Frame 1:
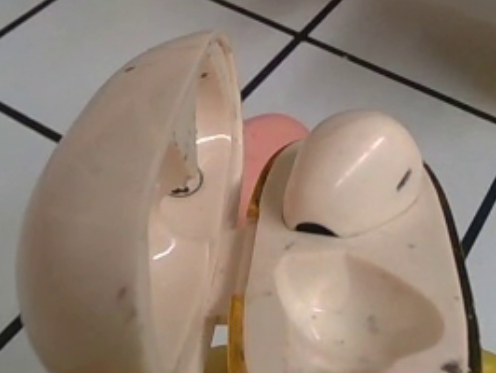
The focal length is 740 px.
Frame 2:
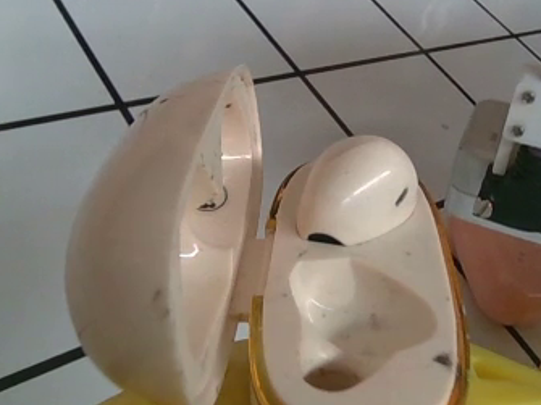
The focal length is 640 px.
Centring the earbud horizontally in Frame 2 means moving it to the left.
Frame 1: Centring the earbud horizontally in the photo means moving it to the left.
